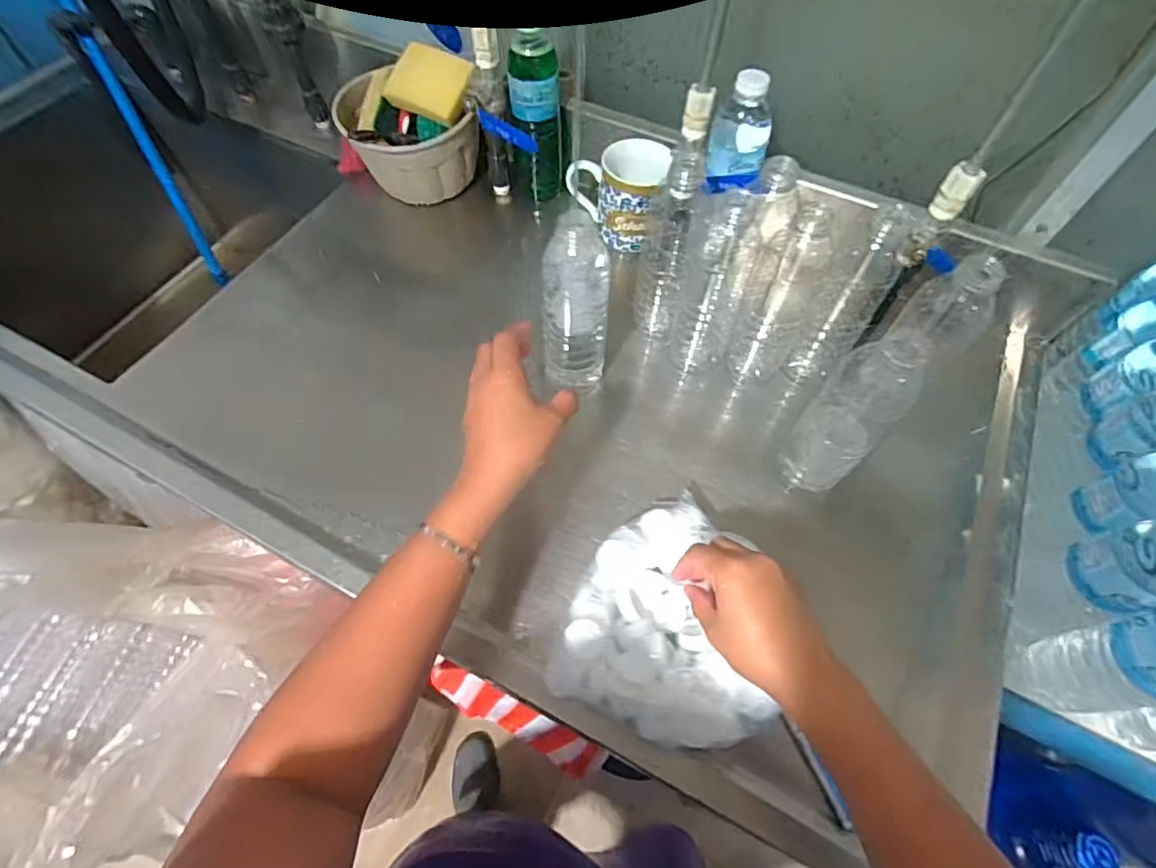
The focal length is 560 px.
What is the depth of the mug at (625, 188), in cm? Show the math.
Edges: (625, 138), (626, 253)
Real size ≈ 13.9 cm
Size in pixels = √((626 − 625)² + (253 − 138)²) = 115 px
Depth = focal length × real size ÷ size in pixels = 560 × 13.9 ÷ 115 = 67.7 cm
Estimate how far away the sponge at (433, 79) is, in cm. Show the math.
Edges: (387, 77), (464, 106)
Real size ≈ 10.0 cm
Size in pixels = √((464 − 387)² + (106 − 77)²) = 82 px
Depth = focal length × real size ÷ size in pixels = 560 × 10.0 ÷ 82 = 68.3 cm
